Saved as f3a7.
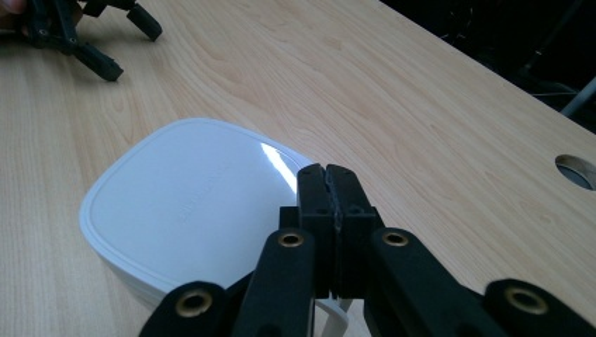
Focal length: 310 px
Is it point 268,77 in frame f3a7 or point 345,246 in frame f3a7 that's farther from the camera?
Point 268,77 in frame f3a7

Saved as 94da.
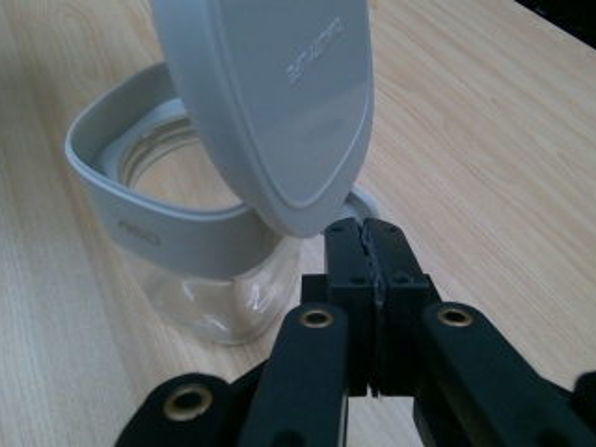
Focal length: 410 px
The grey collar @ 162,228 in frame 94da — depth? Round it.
13 cm

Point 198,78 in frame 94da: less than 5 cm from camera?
No

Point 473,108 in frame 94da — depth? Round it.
34 cm

